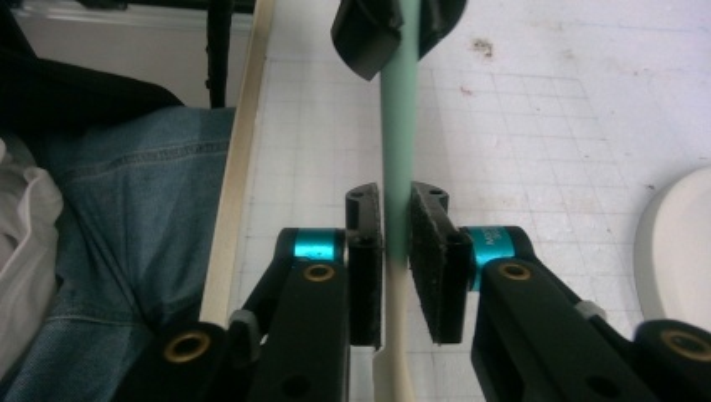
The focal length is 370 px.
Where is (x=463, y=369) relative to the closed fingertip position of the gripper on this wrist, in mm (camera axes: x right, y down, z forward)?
(42, 74, 60)

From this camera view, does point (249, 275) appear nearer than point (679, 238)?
Yes

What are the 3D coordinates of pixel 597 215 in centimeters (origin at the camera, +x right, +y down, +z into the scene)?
(14.8, 0.9, 22.2)

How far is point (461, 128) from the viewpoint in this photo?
0.811ft

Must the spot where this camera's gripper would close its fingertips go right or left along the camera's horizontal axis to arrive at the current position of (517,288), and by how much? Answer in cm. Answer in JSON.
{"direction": "right", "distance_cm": 1.9}

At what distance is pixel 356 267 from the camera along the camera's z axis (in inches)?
3.05

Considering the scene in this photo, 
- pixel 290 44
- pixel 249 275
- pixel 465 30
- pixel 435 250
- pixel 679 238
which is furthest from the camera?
pixel 465 30

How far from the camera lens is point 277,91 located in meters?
0.248

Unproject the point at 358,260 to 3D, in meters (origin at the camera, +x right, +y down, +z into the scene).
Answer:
(0.000, 0.013, 0.077)

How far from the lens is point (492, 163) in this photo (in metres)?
0.235

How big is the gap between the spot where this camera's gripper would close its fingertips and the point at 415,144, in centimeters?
13.4

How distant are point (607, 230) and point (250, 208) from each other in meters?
0.211

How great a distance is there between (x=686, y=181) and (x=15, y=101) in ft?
1.462

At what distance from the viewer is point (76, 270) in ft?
0.770

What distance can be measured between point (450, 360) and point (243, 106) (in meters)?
0.195

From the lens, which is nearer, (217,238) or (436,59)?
(217,238)

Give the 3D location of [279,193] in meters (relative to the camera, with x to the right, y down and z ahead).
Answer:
(-0.044, -0.004, 0.210)

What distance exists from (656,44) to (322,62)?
0.967 feet

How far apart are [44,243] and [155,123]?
0.132m

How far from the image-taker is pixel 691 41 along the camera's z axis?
0.324 m

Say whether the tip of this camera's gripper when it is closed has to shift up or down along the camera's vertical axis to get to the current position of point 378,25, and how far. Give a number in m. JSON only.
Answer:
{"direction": "up", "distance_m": 0.036}

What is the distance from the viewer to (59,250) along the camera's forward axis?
9.23 inches

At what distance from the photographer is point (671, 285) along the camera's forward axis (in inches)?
7.58

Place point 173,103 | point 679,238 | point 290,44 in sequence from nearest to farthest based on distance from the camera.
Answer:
1. point 679,238
2. point 290,44
3. point 173,103

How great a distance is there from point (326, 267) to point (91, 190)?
0.274 metres

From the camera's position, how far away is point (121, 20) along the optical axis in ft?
4.002

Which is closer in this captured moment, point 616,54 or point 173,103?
point 616,54
